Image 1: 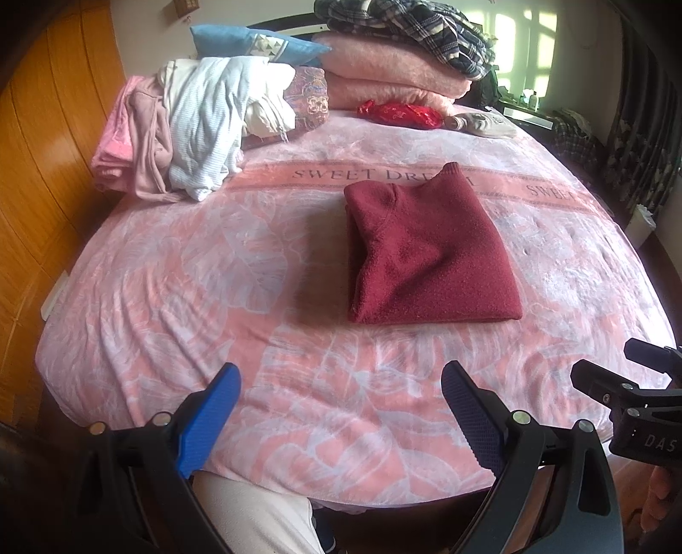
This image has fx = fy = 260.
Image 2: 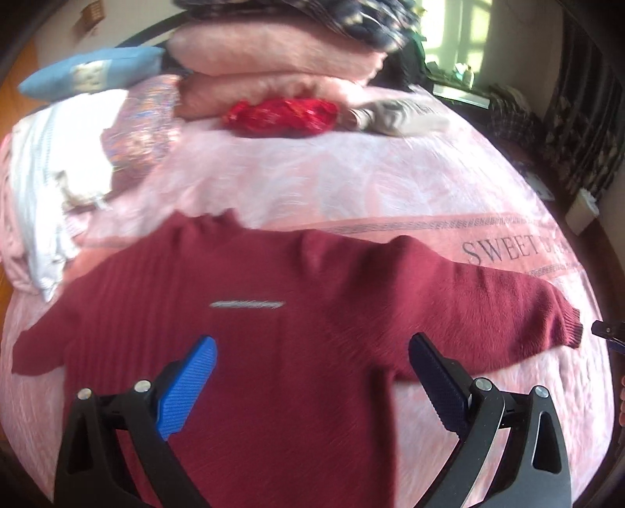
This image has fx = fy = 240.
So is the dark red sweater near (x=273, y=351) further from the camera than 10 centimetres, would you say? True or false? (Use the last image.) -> true
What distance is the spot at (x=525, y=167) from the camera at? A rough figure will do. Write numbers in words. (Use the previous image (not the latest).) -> fifty-five centimetres
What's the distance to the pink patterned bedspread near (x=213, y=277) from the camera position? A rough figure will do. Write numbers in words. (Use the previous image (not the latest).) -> thirty-nine centimetres
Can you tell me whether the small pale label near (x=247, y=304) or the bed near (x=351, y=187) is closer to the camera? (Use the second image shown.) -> the small pale label
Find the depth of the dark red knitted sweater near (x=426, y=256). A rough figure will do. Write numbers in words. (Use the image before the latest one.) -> thirty-one centimetres
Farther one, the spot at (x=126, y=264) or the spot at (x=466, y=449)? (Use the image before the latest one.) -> the spot at (x=126, y=264)
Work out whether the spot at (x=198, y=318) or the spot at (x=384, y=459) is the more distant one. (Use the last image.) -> the spot at (x=198, y=318)
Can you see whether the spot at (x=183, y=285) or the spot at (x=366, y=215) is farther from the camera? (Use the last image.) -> the spot at (x=366, y=215)
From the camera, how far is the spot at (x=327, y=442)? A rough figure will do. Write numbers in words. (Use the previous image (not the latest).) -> twenty-three centimetres
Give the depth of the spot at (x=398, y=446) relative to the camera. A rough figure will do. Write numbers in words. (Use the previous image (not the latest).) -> twenty-three centimetres
